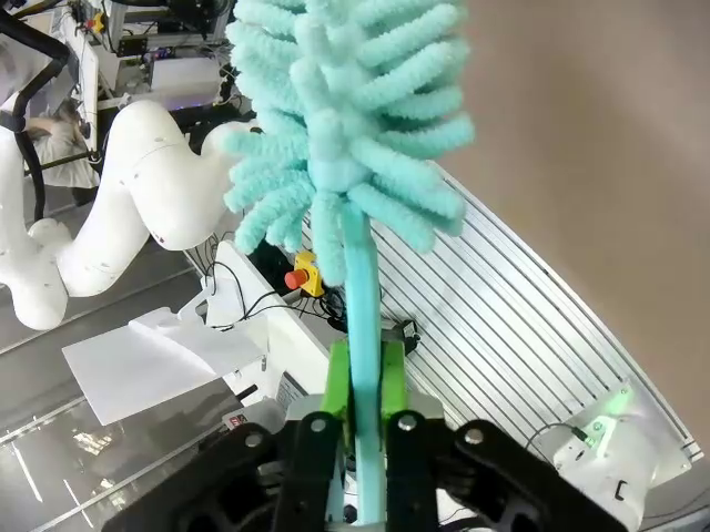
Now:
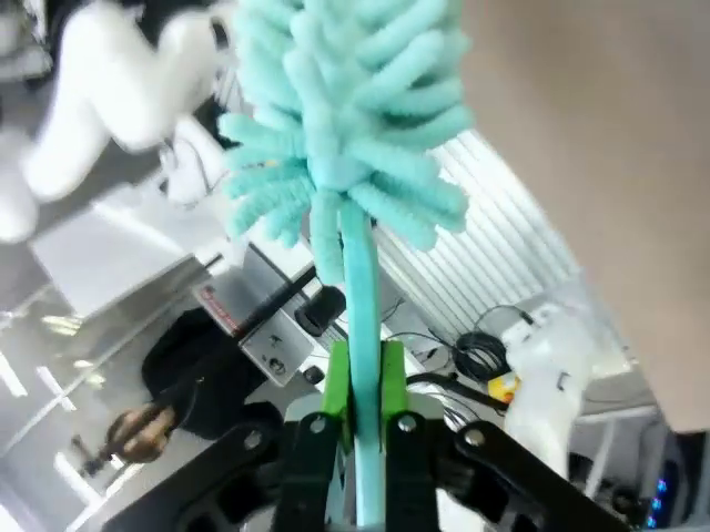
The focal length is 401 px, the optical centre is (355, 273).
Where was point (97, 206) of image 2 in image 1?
[132, 323]
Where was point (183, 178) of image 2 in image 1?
[221, 304]
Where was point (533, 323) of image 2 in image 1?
[585, 437]
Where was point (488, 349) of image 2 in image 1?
hidden
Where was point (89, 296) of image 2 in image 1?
[113, 402]
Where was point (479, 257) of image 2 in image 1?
[525, 376]
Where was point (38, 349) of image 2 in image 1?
[61, 461]
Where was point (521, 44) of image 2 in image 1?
[549, 131]
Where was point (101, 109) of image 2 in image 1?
[140, 207]
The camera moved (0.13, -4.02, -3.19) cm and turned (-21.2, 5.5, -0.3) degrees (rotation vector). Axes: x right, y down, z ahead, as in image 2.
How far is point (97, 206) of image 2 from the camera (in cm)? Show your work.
In image 1: (132, 323)
Lens distortion: too large to triangulate
Depth by eye ≈ 106.4 cm
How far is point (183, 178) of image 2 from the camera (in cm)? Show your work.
In image 1: (221, 304)
Lens distortion: too large to triangulate
Depth by eye ≈ 101.0 cm
